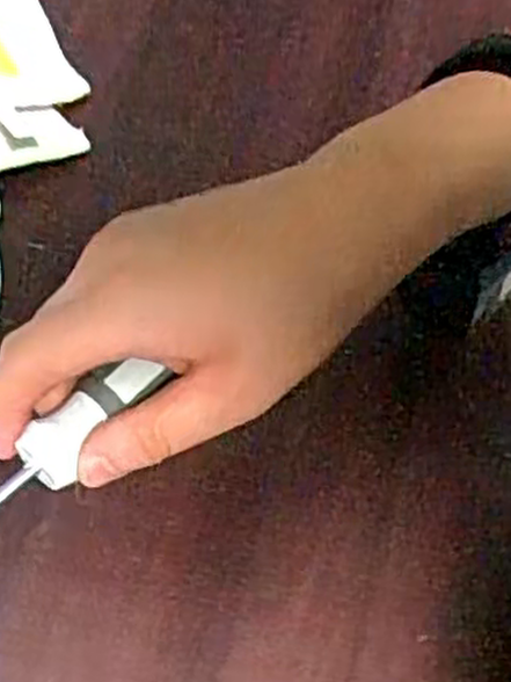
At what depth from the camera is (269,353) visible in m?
0.28

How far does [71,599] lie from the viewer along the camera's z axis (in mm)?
317

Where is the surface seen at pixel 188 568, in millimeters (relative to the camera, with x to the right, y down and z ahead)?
(-24, 84, 329)

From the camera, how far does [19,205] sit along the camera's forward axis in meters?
0.44

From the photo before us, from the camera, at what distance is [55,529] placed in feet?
1.09

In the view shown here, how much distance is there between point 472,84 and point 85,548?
8.12 inches

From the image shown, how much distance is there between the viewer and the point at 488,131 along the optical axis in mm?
308

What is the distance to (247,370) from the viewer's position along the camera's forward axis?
0.27 meters

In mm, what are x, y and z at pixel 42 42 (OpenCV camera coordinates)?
(-112, -155, 491)

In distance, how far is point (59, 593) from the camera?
12.52 inches

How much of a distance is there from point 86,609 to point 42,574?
0.070ft

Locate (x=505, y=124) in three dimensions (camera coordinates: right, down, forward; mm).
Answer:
(78, -67, 312)

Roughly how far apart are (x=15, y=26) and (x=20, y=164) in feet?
0.27

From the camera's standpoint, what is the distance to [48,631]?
30.8 cm

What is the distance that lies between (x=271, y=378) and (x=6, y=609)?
13.0cm

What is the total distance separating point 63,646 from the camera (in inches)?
12.04
